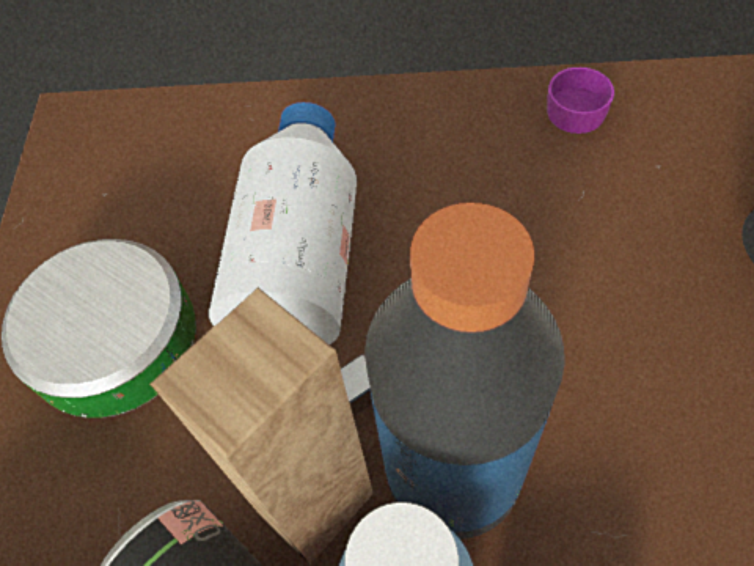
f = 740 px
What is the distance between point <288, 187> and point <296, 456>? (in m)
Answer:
about 0.155 m
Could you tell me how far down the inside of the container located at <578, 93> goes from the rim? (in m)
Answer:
about 0.014 m
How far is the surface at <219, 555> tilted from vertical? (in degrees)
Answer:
about 46°
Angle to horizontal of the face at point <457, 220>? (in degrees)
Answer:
about 0°
